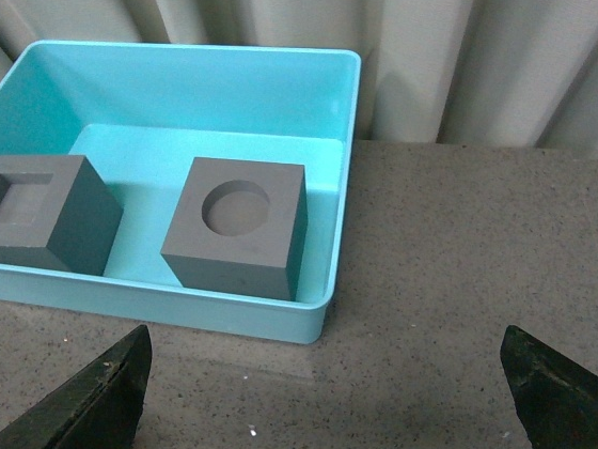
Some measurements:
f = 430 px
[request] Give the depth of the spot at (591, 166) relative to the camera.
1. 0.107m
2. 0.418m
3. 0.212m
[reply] 2.
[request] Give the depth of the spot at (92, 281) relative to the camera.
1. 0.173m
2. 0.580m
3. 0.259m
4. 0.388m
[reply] 3.
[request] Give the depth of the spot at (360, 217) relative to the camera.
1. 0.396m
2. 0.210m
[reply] 1.
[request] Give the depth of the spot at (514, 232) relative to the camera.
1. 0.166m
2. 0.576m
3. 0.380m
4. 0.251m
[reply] 3.
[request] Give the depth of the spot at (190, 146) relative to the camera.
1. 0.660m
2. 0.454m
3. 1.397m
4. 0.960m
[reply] 2.
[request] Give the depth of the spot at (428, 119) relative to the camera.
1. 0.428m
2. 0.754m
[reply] 1.
